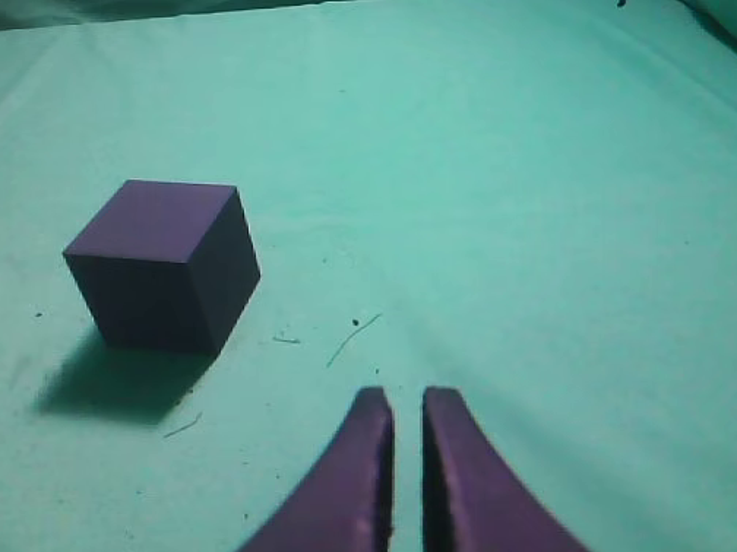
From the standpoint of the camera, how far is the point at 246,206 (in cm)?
42.3

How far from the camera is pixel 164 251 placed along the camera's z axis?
0.980 feet

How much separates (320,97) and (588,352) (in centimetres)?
29.9

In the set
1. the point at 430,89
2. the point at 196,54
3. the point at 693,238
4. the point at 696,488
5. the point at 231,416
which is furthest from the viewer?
the point at 196,54

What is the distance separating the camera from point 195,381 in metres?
0.321

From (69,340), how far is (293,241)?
11.8cm

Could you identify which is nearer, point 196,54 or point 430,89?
point 430,89

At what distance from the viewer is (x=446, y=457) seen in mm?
92

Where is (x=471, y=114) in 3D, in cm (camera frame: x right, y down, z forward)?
(7.1, -11.1, 48.6)

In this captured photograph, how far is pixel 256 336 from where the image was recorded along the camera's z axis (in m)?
0.339

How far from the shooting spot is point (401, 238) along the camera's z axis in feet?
1.267

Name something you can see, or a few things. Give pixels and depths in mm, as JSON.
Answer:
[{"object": "cube block", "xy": [170, 265], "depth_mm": 295}]

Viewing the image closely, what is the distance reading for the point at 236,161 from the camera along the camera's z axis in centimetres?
46.3

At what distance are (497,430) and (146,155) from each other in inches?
12.14

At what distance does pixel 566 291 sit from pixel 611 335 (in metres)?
0.034

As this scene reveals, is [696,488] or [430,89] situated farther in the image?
[430,89]

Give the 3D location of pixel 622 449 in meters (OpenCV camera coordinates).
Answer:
(0.097, 0.066, 0.275)

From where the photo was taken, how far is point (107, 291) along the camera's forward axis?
0.315 m
